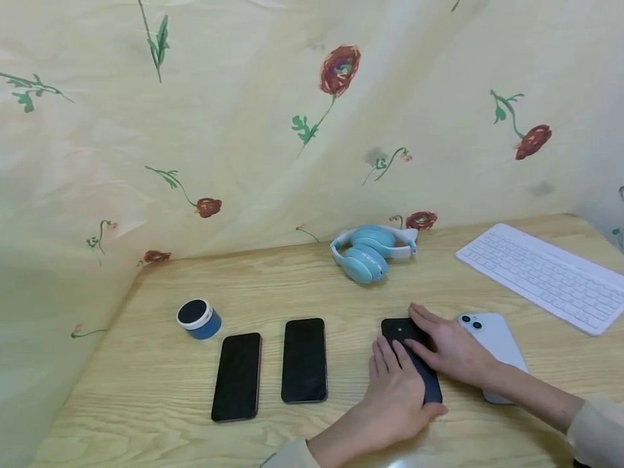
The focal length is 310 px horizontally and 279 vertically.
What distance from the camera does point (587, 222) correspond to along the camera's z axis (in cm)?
62.3

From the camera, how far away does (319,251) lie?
2.312 feet

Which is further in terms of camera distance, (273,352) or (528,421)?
(273,352)

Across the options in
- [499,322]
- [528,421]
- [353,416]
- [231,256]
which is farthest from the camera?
[231,256]

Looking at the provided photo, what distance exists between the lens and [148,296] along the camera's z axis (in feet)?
2.242

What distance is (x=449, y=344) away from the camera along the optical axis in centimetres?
41.9

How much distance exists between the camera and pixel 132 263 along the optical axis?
2.292 feet

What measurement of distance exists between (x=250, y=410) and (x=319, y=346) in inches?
5.67

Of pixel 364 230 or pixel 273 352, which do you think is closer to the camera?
pixel 273 352

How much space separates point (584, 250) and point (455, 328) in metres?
0.339

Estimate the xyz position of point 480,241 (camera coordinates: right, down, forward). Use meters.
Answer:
(0.341, 0.018, 0.619)

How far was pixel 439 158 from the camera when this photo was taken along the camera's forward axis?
56.0 cm

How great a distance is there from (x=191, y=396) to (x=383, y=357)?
0.319 m

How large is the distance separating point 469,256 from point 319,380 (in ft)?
1.248

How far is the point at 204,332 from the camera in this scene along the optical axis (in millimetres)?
572

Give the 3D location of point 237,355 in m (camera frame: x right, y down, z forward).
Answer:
(-0.127, 0.232, 0.529)

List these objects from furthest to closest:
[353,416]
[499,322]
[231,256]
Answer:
[231,256], [499,322], [353,416]

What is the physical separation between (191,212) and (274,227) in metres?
0.177

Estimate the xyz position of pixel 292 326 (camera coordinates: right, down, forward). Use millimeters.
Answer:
(-35, 182, 549)

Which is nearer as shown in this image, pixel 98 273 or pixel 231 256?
pixel 98 273

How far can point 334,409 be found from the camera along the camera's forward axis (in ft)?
1.467

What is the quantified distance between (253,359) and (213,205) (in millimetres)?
329

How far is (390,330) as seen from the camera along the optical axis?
513mm
